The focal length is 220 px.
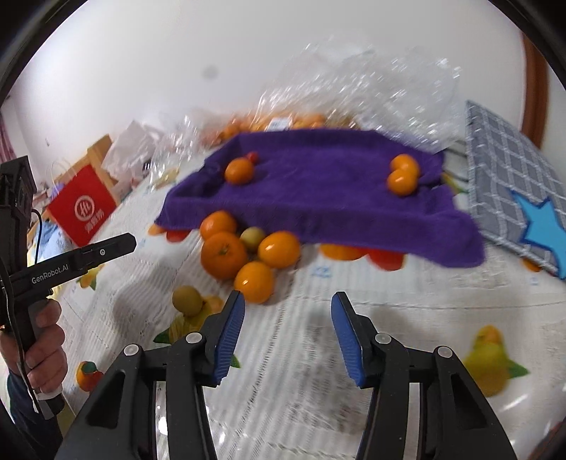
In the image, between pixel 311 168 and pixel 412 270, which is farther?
pixel 311 168

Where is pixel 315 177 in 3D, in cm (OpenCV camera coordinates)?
(3.7, -8.4, 28.1)

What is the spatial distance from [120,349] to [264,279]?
0.178 m

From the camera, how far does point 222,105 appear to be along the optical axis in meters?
0.504

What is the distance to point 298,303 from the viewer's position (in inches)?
6.78

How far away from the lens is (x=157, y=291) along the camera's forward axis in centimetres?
20.1

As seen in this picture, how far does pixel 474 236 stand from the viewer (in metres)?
0.147

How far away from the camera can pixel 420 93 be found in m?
0.239

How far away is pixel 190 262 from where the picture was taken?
222 millimetres

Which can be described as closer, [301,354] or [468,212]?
[301,354]

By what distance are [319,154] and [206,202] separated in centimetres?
19.6

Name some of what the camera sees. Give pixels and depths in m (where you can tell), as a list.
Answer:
- small red fruit (252, 156)
- blue star (513, 191)
- red bag (81, 208)
- purple towel (318, 184): 0.268 m
- yellow-green fruit (252, 237): 0.204 m

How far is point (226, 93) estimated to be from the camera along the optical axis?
0.475 meters

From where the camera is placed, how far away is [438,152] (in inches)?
9.19

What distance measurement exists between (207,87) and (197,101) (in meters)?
0.061

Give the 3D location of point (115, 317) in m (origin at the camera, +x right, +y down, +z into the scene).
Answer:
(-0.197, 0.088, 0.182)

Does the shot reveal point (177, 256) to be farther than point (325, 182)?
No

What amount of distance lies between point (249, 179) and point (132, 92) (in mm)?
694
